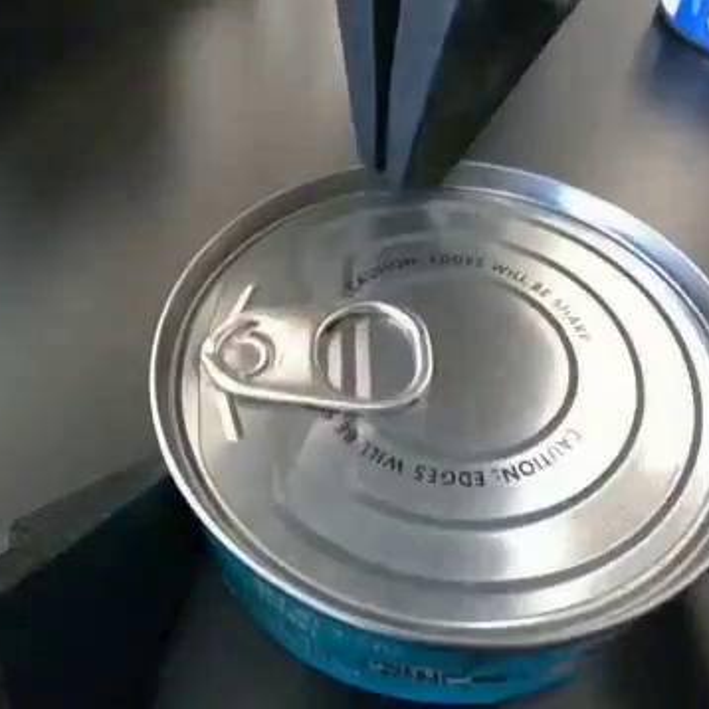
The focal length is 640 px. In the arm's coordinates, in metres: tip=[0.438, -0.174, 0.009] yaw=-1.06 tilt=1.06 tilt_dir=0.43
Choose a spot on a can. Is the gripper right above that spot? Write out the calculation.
Can: at (462, 399)
Spot straight below the gripper: (445, 470)
Offset right in the picture ≈ -0.004 m
Offset up in the picture ≈ -0.006 m (measured in the arm's xy plane; from this camera angle, the point appears above the landing spot)
Picture right, in the arm's axes = (cos(yaw), sin(yaw)) = (cos(-1.06), sin(-1.06)) = (0.489, -0.872)
Picture up, in the arm's axes = (-sin(yaw), cos(yaw)) = (0.872, 0.489)
Move = offset right × picture right + offset up × picture up = -0.004 × (0.489, -0.872) + (-0.006) × (0.872, 0.489) = (-0.007, 0.001) m
New position = tip + move = (0.438, -0.174) + (-0.007, 0.001) = (0.431, -0.173) m
Length of the move = √((-0.007)² + 0.001²) = 0.007 m
Lined up (within 0.02 m)? 0.007 < 0.02, so yes
